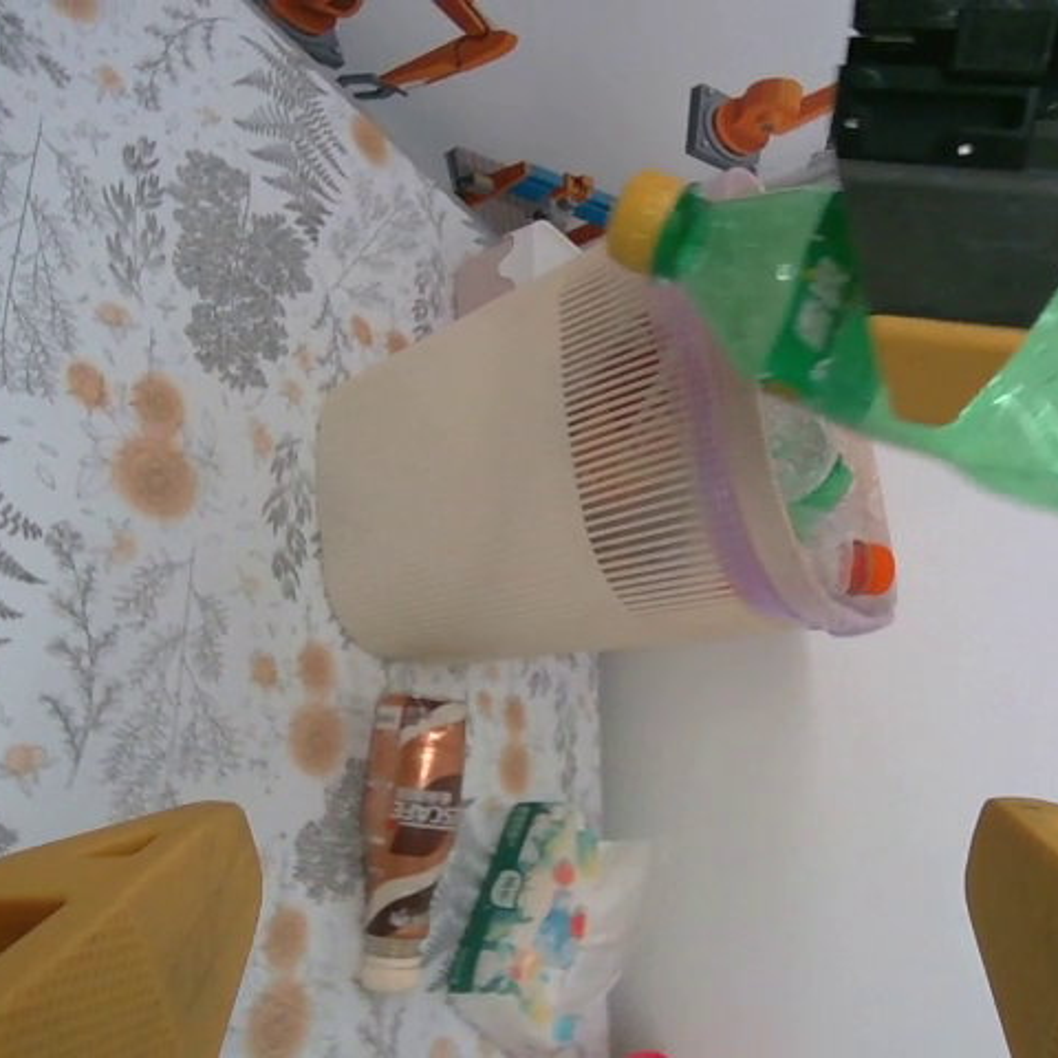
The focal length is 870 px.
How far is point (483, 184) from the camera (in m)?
0.867
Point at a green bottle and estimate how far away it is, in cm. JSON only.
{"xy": [765, 263], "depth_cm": 24.1}
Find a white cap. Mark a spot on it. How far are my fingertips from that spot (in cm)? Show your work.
Where the fingertips would meet: at (613, 843), depth ≈ 9.4 cm
White cap: at (382, 975), depth ≈ 48.7 cm
Ahead = object depth − fingertip depth = 48.7 − 9.4 = 39.3 cm
Right of the fingertips ≈ -12.8 cm
Down from the fingertips ≈ 21.9 cm
Total distance = √(ahead² + right² + down²) = √(39.3² + (-12.8)² + 21.9²) = 46.8 cm
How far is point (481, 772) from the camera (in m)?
0.630
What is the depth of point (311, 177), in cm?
61.8
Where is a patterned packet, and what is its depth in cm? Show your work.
Position in the image: (554, 920)
Edge pixels: (476, 906), (625, 961)
Apparent size = √((625 − 476)² + (961 − 906)²) = 159 px
Actual size ≈ 10.5 cm
Distance from the camera = focal length × actual size / apparent size = 870 × 10.5 / 159 = 57.5 cm
